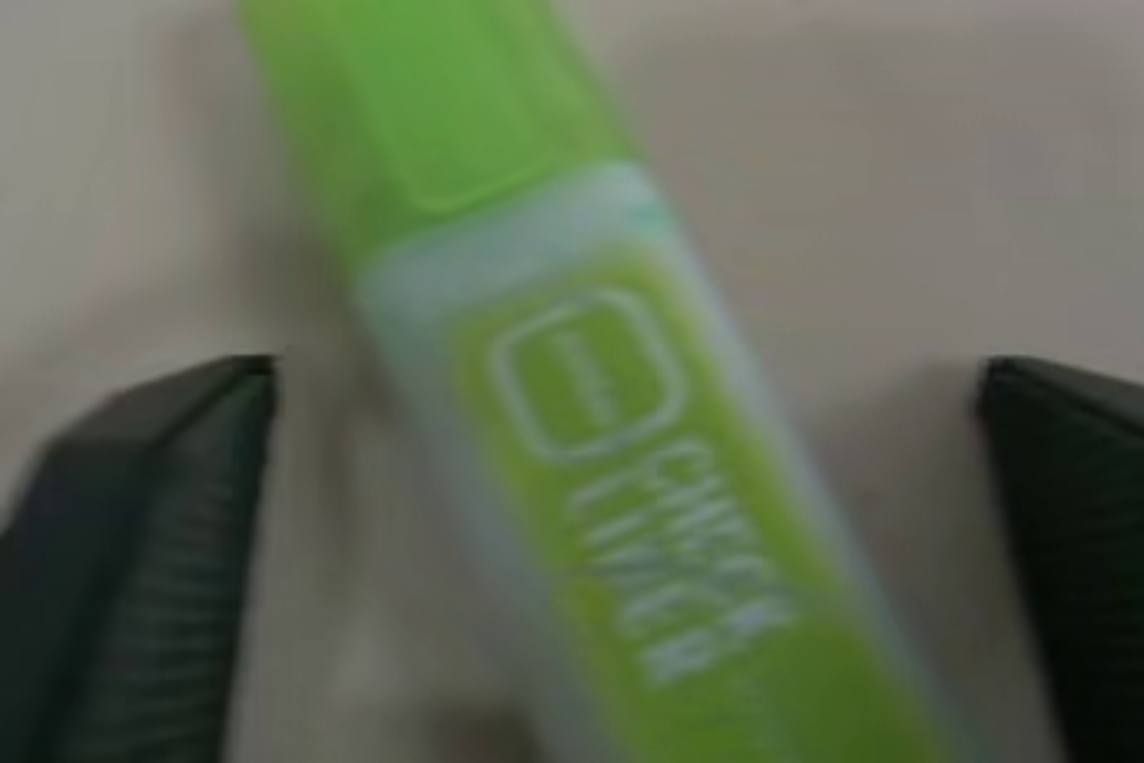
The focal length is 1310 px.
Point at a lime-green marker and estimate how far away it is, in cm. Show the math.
Location: (635, 575)
Edges: (508, 619), (807, 461)
Size in pixels = sqrt((807 - 508)**2 + (619 - 461)**2) = 338 px
Physical size ~ 2.1 cm
Depth = focal length * physical size / size in pixels = 1310 * 2.1 / 338 = 8.1 cm
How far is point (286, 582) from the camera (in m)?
0.098
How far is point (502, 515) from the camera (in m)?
0.084
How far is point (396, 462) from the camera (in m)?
0.102
